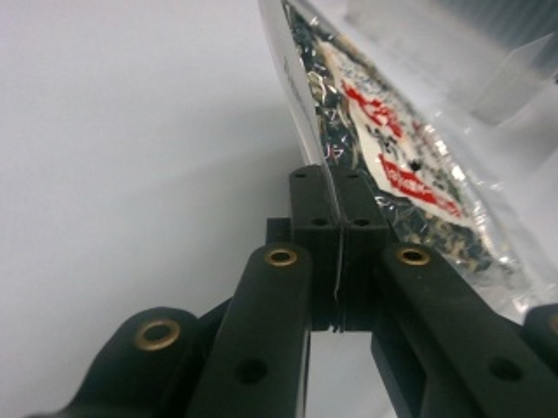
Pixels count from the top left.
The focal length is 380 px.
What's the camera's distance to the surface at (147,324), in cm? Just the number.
6.2
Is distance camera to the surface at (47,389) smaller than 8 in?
yes
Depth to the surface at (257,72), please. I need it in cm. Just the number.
31.2
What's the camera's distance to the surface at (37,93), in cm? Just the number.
23.6
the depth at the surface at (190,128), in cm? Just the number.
25.2
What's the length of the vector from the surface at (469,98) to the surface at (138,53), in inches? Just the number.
11.8
